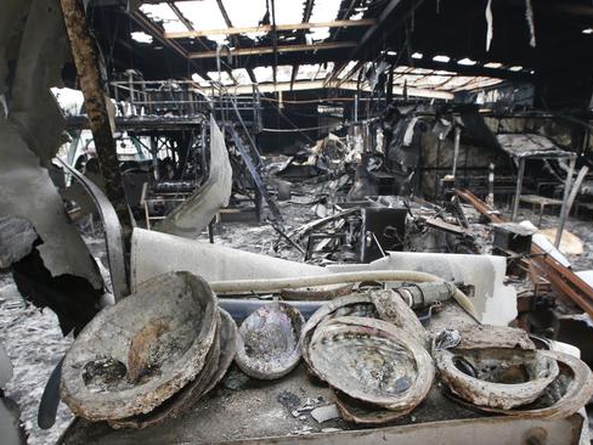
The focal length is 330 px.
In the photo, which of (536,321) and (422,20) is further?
(422,20)

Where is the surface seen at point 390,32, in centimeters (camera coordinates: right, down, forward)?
(256, -510, 867)

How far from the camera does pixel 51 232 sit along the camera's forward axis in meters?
1.87

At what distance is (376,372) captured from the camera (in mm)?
1278

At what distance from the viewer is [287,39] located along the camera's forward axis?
9714 millimetres

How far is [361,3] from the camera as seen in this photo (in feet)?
24.7

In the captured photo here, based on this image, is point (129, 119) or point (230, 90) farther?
point (230, 90)

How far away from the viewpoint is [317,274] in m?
2.35

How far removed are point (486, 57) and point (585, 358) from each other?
998 centimetres

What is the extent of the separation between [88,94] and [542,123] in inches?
514

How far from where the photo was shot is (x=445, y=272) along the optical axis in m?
2.60

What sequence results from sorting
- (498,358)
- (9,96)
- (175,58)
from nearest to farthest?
(498,358) → (9,96) → (175,58)

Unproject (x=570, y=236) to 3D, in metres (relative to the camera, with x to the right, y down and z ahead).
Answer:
(6.34, 0.32, 7.11)

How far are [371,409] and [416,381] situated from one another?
19 centimetres

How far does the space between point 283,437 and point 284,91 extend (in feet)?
67.7

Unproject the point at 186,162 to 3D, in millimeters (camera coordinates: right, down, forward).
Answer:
(-2811, -1567, 8903)

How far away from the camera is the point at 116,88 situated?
31.2 ft

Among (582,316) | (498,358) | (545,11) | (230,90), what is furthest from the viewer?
(230,90)

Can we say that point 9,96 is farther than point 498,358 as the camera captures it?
Yes

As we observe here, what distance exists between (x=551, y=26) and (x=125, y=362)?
12180 millimetres

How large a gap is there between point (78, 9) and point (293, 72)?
12488mm

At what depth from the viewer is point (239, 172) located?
972 cm

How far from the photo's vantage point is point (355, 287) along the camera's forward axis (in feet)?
6.42
